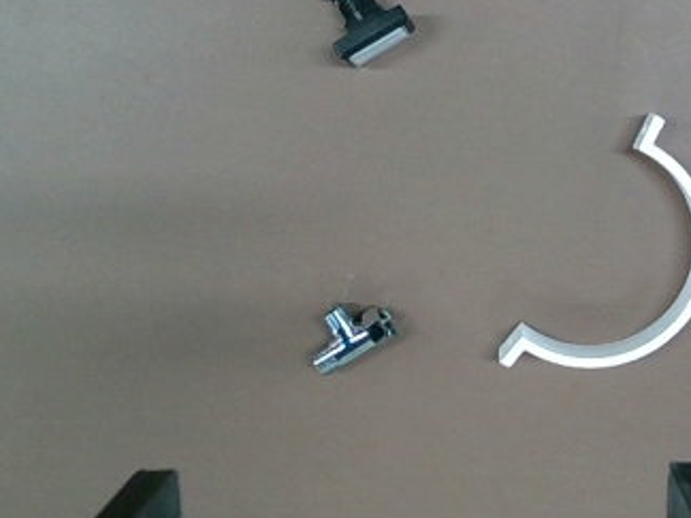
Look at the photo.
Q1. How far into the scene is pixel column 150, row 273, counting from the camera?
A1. I'd say 0.598 m.

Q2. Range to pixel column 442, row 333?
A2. The depth is 0.574 m.

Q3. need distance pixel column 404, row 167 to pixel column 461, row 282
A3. It comes to 0.088 m.

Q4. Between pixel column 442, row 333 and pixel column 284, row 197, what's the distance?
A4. About 0.142 m apart.

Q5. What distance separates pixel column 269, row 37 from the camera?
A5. The depth is 0.552 m.

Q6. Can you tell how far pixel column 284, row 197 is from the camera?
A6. Pixel column 284, row 197 sits about 0.572 m away.

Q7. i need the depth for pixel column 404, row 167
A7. That's 0.555 m.

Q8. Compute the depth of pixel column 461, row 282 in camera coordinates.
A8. It's 0.564 m away.

